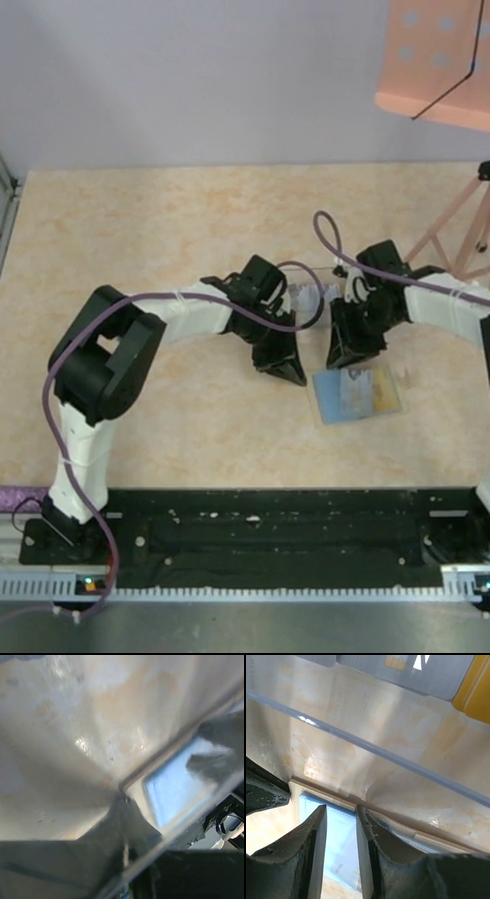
Find the depth of the card holder seen at column 340, row 848.
A. 37.0 centimeters B. 9.1 centimeters C. 18.4 centimeters
-> C.
How far should the hand move laterally to line up with the card holder seen at column 340, row 848?
-> 0.2 centimeters left.
